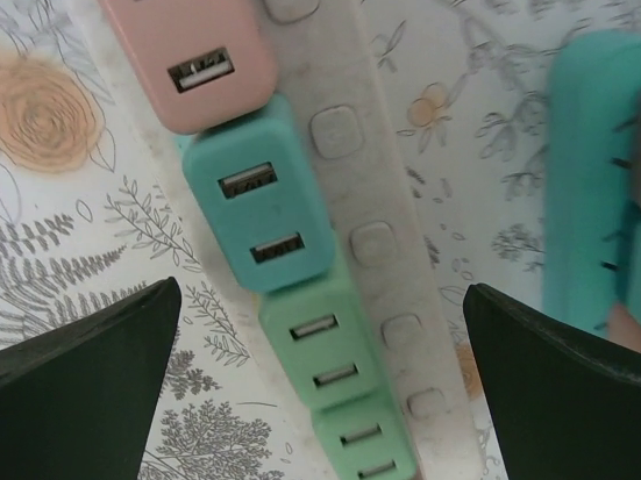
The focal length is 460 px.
Operator: From where this photo was taken, how far away is the point at x=77, y=42, in cm?
Robot: 15.2 cm
Operator: Tell me the distance from the viewpoint to the point at x=169, y=124. Answer in cm.
Robot: 9.4 cm
Operator: At what distance from the camera does the point at x=420, y=27 appear, in cm?
Robot: 16.0 cm
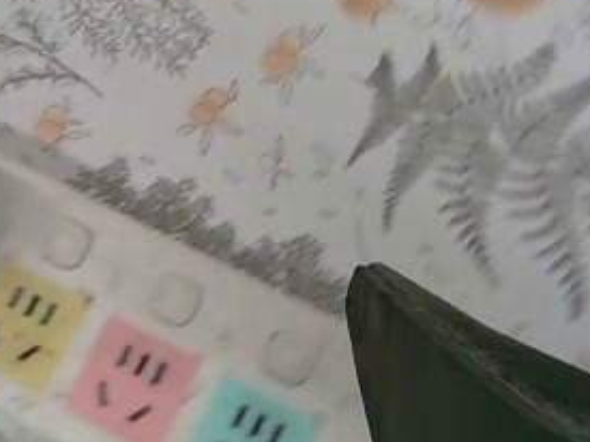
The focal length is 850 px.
Operator: From where this photo was taken, how far away is the point at x=260, y=355, in cm?
Robot: 27.9 cm
Operator: Tell me the distance from the viewpoint to the point at x=464, y=200. Answer in cm.
Robot: 33.0 cm
Operator: At what distance from the camera does the point at x=168, y=410 appear, in cm?
Robot: 27.3 cm
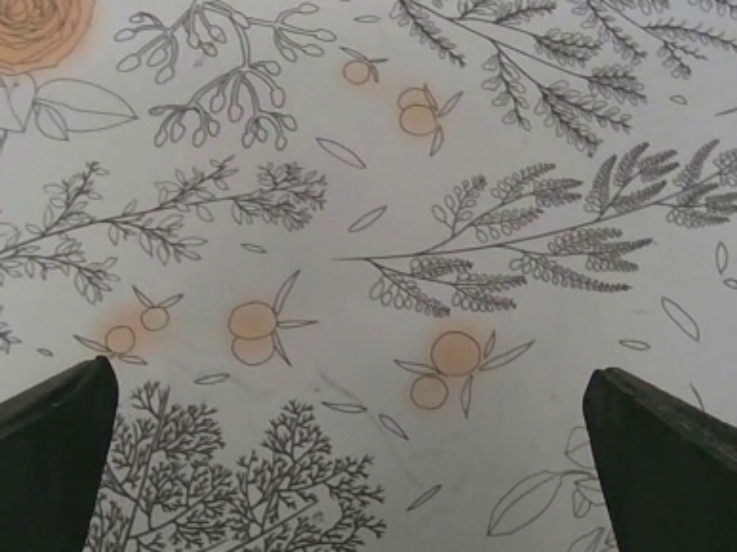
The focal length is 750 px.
Operator: From where this photo was taken, how far away is the point at x=398, y=214, in cm?
Robot: 18.4 cm
Operator: Tell me the distance from the viewpoint to the point at x=54, y=436. Answer in cm.
Robot: 11.9 cm
Operator: At what distance from the camera does the point at x=77, y=267 appear, in cm?
Robot: 17.5 cm
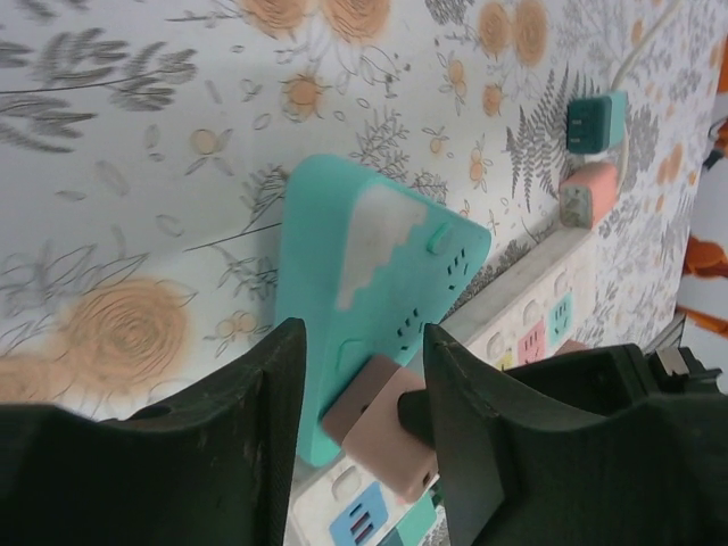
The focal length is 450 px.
Operator: From where this photo was taken, how far away is the point at x=201, y=25, in cm?
Robot: 15.8 cm
Operator: Tell me the distance from the viewpoint to the point at x=141, y=348. Answer in cm.
Robot: 16.9 cm
Operator: At what distance from the camera does the point at x=226, y=79 appear, in cm?
Robot: 16.7 cm
